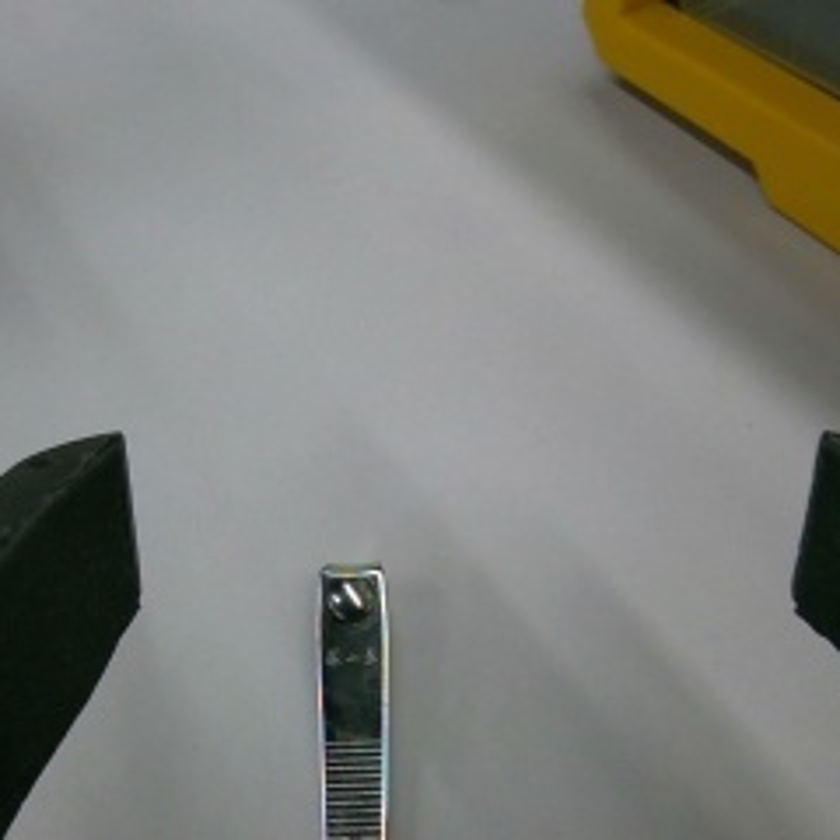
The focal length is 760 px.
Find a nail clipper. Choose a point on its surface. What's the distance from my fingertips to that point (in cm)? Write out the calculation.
Where the fingertips would meet: at (460, 478), depth ≈ 11.2 cm
Nail clipper: at (351, 701), depth ≈ 12.2 cm
Ahead = object depth − fingertip depth = 12.2 − 11.2 = 1.0 cm
Right of the fingertips ≈ -1.7 cm
Down from the fingertips ≈ 3.7 cm
Total distance = √(ahead² + right² + down²) = √(1.0² + (-1.7)² + 3.7²) = 4.2 cm
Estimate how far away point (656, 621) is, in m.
0.14
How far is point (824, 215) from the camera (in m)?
0.18
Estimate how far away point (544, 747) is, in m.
0.13
